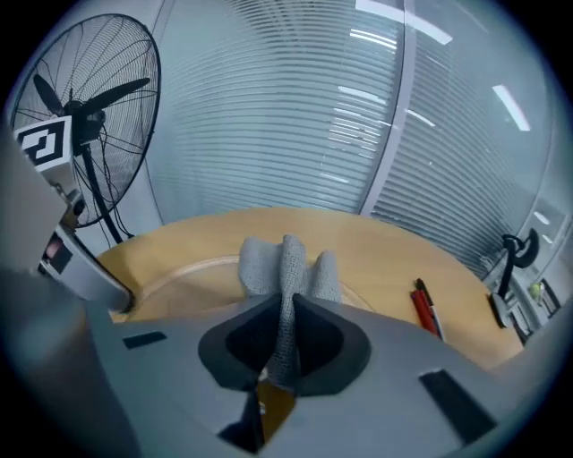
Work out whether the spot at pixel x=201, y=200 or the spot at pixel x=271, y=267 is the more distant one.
The spot at pixel x=201, y=200.
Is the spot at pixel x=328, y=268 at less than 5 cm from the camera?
No.
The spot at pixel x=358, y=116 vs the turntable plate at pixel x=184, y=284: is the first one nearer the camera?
No.
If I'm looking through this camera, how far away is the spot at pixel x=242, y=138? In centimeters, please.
About 37.7 cm.
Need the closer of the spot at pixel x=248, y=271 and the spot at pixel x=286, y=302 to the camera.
The spot at pixel x=286, y=302.
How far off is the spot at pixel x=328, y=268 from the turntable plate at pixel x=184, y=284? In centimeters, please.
About 13.8 cm.
